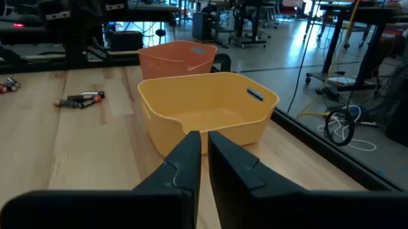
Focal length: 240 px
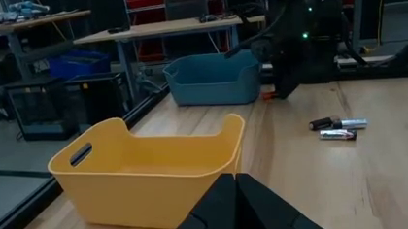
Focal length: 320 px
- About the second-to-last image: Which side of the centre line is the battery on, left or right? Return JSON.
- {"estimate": "left"}
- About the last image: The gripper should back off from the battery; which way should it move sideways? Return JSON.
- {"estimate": "left"}
